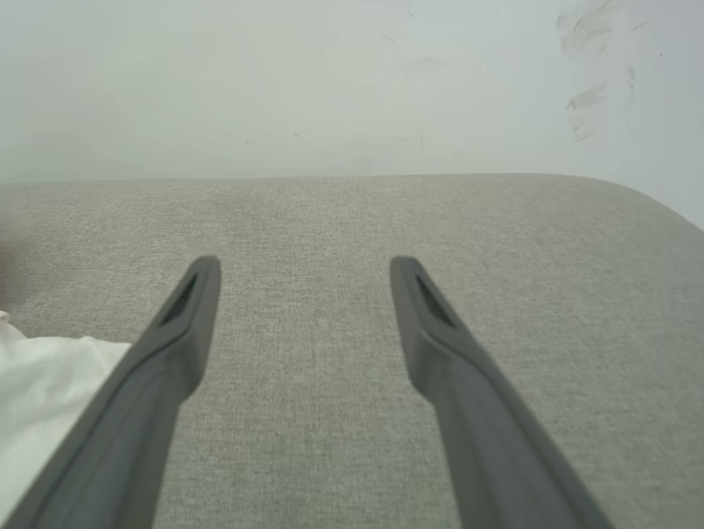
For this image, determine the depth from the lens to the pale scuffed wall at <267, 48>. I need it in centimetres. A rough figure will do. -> About 50 centimetres.
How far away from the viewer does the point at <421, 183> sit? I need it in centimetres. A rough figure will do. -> About 40 centimetres.
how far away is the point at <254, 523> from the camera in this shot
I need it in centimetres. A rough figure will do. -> About 15 centimetres.
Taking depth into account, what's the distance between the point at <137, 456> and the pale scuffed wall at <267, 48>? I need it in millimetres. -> About 531 millimetres.
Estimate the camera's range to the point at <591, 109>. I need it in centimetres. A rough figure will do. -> About 58 centimetres.
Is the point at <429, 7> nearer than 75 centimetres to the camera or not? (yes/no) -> Yes.
